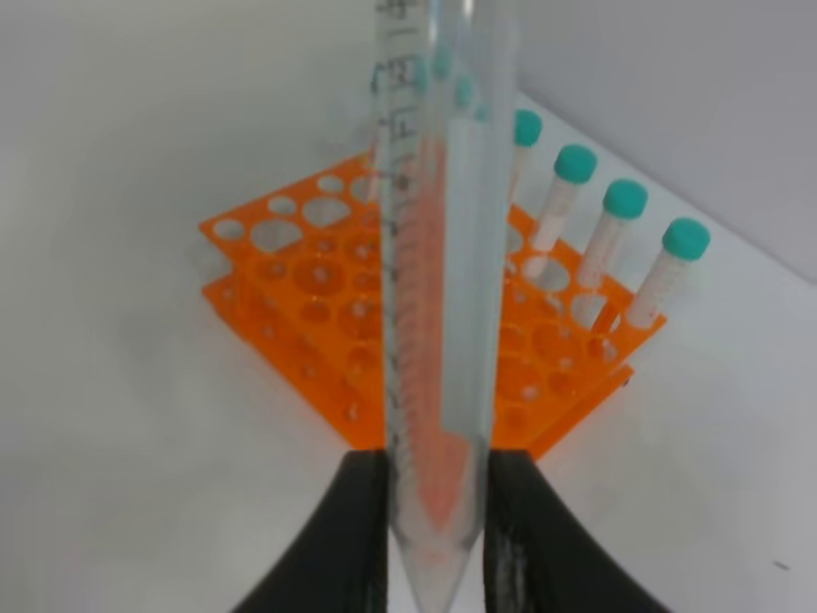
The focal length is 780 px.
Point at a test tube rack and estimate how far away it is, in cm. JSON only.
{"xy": [299, 294], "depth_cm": 39.7}
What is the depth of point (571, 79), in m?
0.648
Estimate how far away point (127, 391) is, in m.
0.406
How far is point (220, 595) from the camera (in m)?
0.348
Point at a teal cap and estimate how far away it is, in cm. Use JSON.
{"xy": [687, 239], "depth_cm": 38.7}
